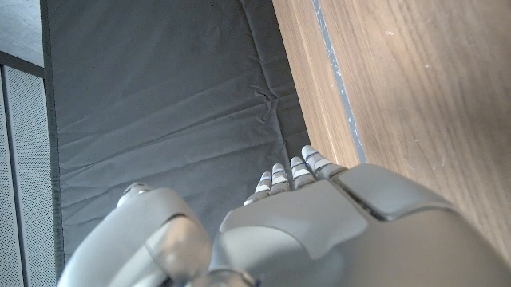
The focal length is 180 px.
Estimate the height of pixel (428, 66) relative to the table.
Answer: Its height is 0.0 cm.
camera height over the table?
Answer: The camera is at 11.5 cm.
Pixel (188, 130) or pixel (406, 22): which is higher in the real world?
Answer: Pixel (188, 130) is higher.
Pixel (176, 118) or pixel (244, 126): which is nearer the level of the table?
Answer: It's pixel (244, 126).
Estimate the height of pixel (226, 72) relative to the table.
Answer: It's 19.3 cm up.
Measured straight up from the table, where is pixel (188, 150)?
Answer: It's 36.8 cm up.
